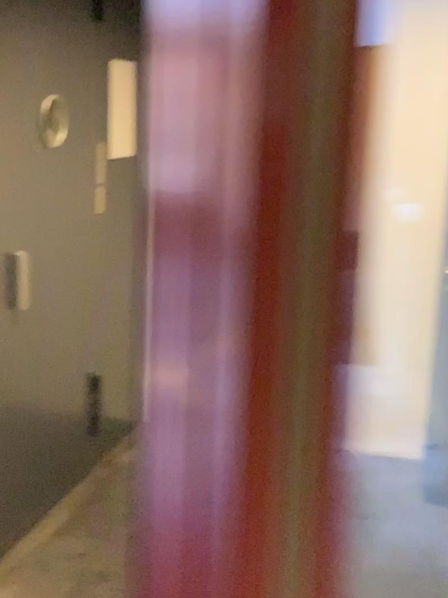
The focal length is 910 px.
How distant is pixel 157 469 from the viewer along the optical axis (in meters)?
0.32

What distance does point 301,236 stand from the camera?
0.98ft

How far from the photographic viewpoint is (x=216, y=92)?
0.92ft

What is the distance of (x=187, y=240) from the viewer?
29 cm

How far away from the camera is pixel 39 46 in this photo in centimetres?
326

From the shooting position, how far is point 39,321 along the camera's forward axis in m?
3.48

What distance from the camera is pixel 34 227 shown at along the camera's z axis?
336cm

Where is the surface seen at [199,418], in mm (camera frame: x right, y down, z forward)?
(-8, 40, 308)

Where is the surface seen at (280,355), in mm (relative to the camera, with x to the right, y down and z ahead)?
(19, 19, 310)

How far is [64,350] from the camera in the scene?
3.74 metres

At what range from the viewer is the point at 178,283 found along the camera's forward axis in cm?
29

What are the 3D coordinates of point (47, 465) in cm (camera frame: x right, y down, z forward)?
(-72, 68, 366)
